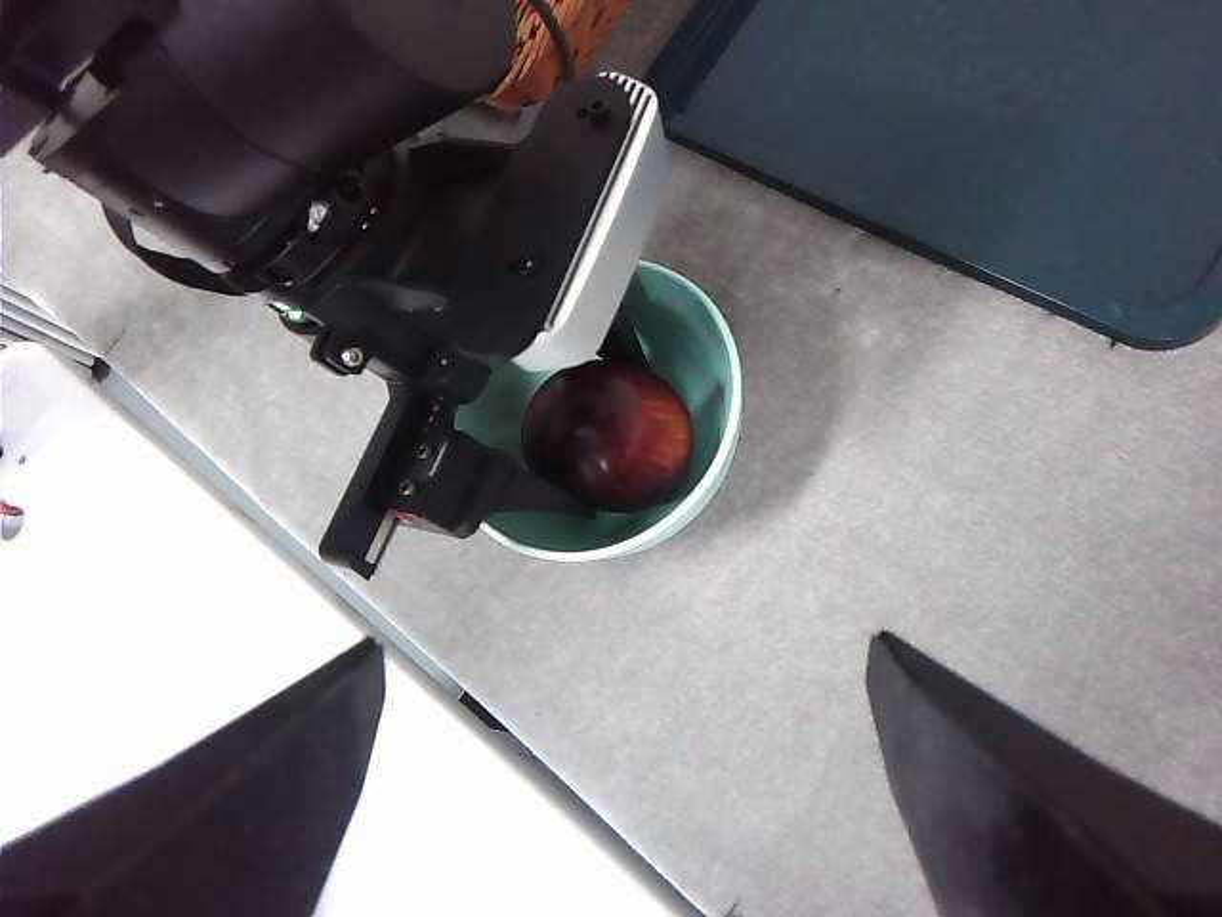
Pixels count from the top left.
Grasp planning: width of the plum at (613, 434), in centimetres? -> 6.6
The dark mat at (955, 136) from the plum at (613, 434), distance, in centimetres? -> 19.3
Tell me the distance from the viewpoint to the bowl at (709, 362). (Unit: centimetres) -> 33.4
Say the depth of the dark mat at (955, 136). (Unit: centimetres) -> 35.7
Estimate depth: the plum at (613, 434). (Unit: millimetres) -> 311
